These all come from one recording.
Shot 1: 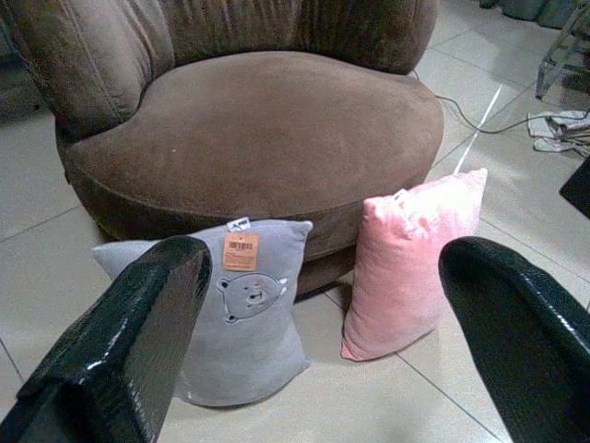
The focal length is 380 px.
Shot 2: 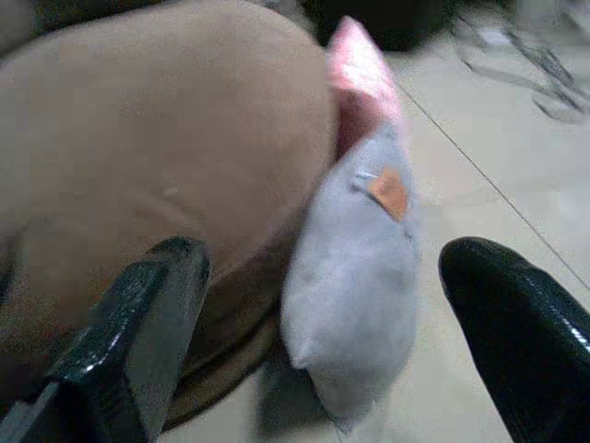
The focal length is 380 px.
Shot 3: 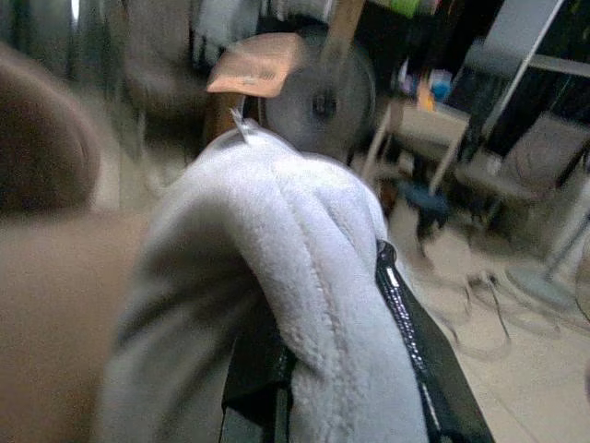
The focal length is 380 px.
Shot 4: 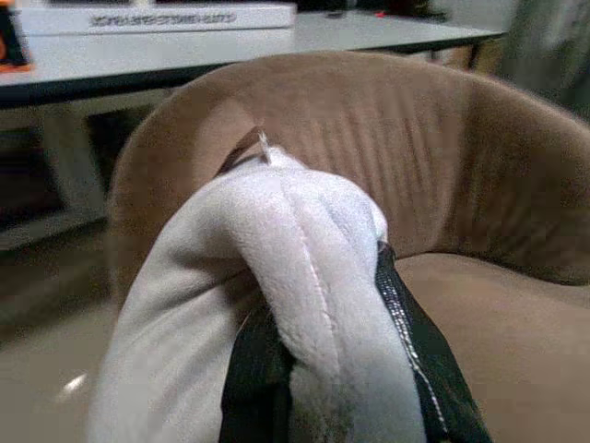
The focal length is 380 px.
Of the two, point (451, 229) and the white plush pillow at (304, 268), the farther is point (451, 229).
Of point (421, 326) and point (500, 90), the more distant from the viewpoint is point (500, 90).
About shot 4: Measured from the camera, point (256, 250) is 6.8 cm away.
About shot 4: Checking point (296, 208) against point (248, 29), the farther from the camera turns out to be point (248, 29).
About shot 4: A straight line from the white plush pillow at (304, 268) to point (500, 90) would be 79.7 cm long.
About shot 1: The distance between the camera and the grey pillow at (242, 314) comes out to 51.3 cm.
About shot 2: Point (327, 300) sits 32.0 cm from the camera.
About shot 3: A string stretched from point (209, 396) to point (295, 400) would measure 4.2 cm.
